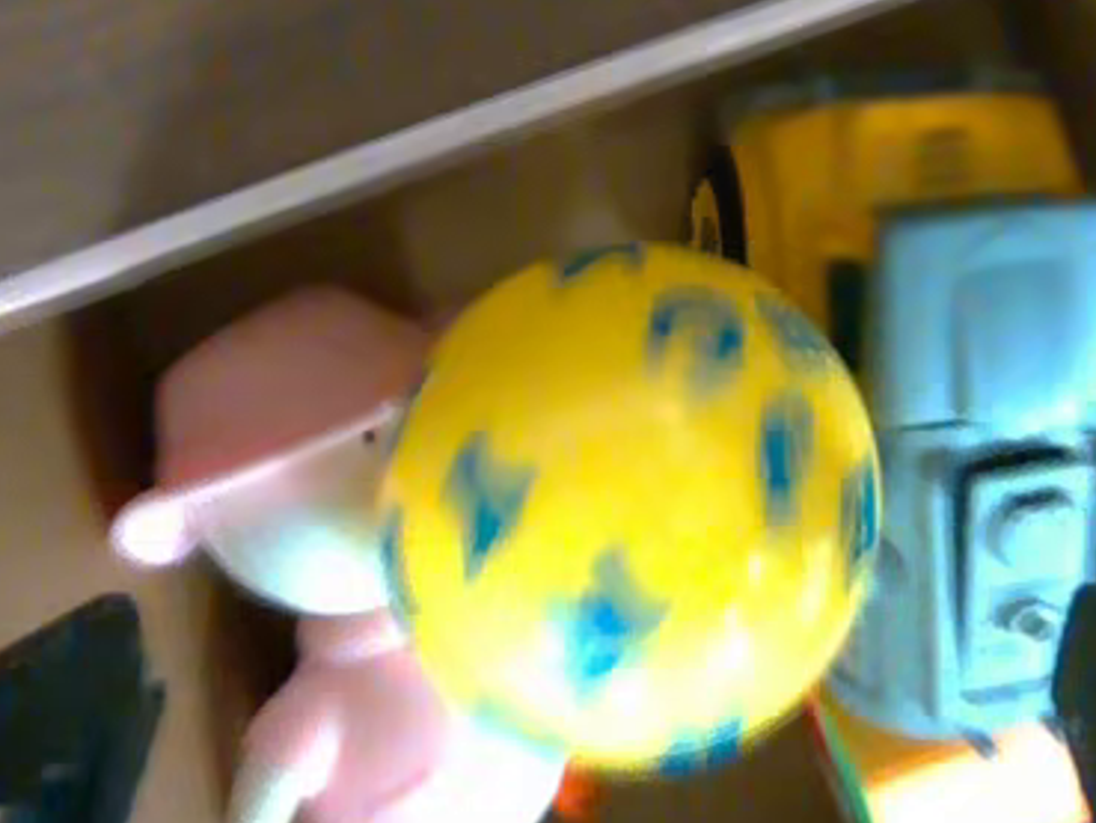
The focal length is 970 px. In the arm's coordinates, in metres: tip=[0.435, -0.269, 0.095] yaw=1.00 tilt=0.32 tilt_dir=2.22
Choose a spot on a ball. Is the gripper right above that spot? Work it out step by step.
Ball: at (628, 491)
Spot straight below the gripper: (606, 633)
Error right in the picture ≈ 0.002 m
Error up in the picture ≈ 0.013 m
Picture right, in the arm's axes = (cos(yaw), sin(yaw)) = (cos(1.00), sin(1.00)) = (0.540, 0.841)
Picture up, in the arm's axes = (-sin(yaw), cos(yaw)) = (-0.841, 0.540)
Move = error right × picture right + error up × picture up = 0.002 × (0.540, 0.841) + 0.013 × (-0.841, 0.540) = (-0.010, 0.009) m
Target = tip + move = (0.435, -0.269) + (-0.010, 0.009) = (0.425, -0.260) m
Distance to move = √((-0.010)² + 0.009²) = 0.013 m
Lined up (within 0.02 m)? 0.013 < 0.02, so yes
